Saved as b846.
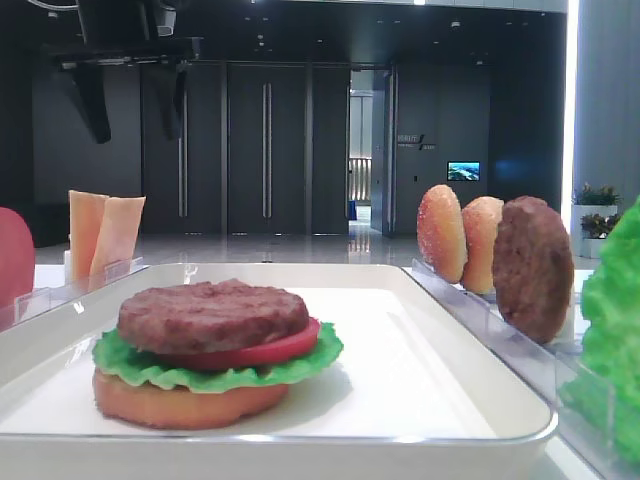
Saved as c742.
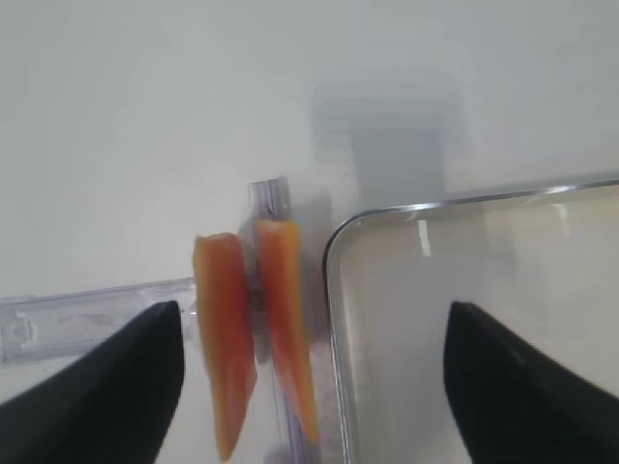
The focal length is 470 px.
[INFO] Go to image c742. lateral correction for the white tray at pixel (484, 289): right
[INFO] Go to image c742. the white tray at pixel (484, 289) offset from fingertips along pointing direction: 134 mm
